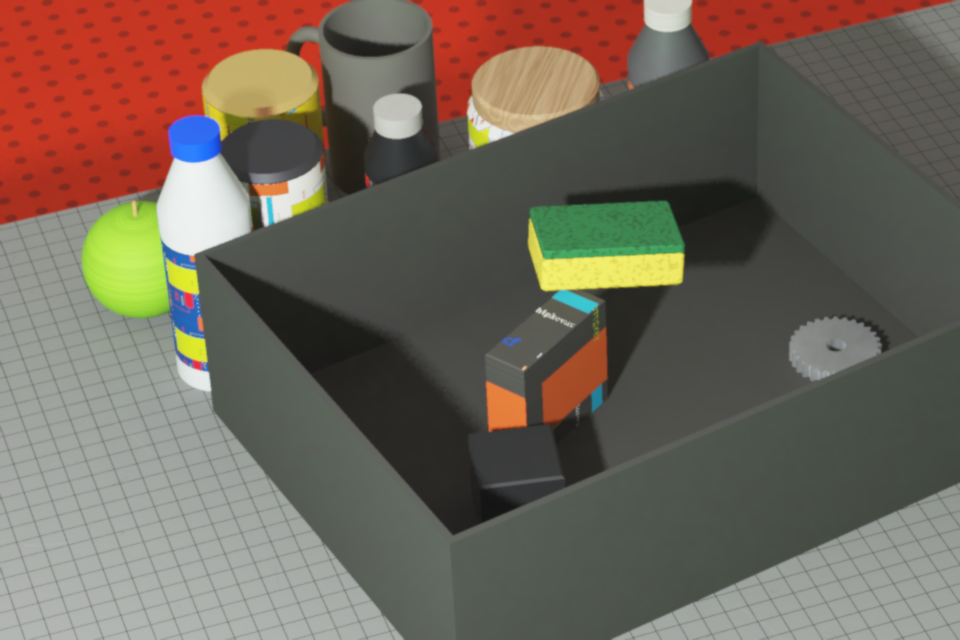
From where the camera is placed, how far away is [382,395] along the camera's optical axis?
1959 mm

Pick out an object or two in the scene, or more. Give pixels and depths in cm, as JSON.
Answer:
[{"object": "sponge", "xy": [606, 245], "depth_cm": 189.8}, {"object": "block", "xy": [513, 469], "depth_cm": 182.6}]

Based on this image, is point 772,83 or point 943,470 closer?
point 943,470

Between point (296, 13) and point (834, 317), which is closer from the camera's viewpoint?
point (834, 317)

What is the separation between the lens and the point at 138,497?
189.9cm

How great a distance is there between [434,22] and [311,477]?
1.68 m

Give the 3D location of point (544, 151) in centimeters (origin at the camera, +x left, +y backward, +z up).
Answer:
(-4.0, -198.1, 10.4)

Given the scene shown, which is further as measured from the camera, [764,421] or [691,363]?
[691,363]

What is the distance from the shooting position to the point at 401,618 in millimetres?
1787

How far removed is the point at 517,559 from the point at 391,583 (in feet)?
0.33

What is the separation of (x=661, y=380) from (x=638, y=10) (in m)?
1.55

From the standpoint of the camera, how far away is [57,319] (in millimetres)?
2036

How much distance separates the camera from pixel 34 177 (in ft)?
10.73

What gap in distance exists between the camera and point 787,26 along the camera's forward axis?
3428 mm

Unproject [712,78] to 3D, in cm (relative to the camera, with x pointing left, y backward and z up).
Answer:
(-14.6, -202.3, 15.2)

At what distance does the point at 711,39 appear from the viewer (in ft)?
11.20

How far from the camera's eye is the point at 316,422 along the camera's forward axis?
1797mm

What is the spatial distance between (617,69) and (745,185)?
1.30 m
